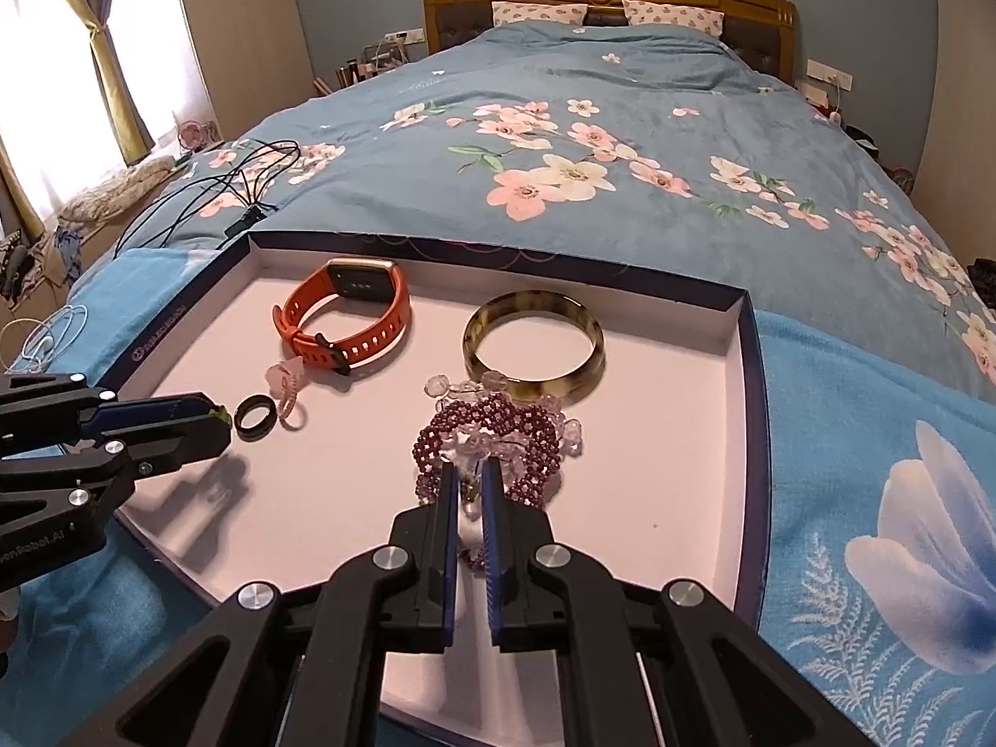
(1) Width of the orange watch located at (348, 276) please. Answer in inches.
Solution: About 2.6 in.
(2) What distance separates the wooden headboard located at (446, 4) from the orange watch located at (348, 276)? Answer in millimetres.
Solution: About 2249 mm.
